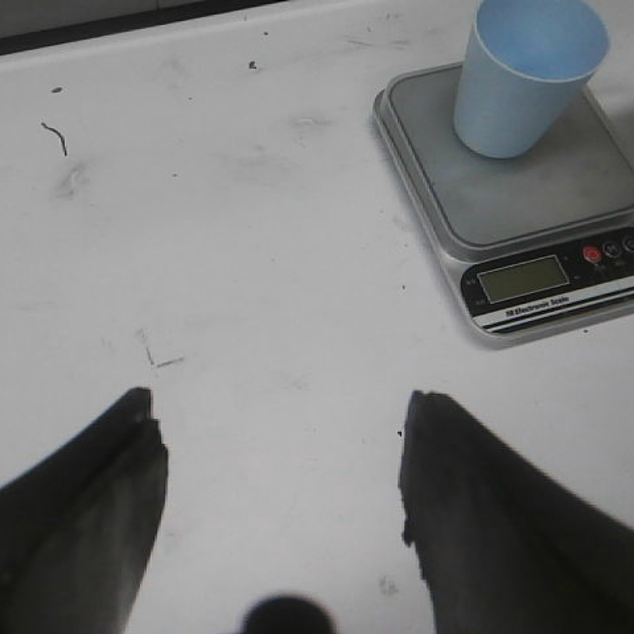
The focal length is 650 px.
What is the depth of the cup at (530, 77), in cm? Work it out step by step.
True span ≈ 6.6 cm
Opposite edges: (463, 62), (579, 88)
Apparent span = √((579 - 463)² + (88 - 62)²) = 119 px
Distance = focal length × true span / apparent span = 650 × 6.6 / 119 = 36.1 cm
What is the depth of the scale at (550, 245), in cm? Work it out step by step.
True span ≈ 14.2 cm
Opposite edges: (428, 234), (619, 148)
Apparent span = √((619 - 428)² + (234 - 148)²) = 209 px
Distance = focal length × true span / apparent span = 650 × 14.2 / 209 = 44.2 cm
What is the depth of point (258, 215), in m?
0.440
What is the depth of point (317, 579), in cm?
34.1
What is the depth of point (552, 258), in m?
0.409
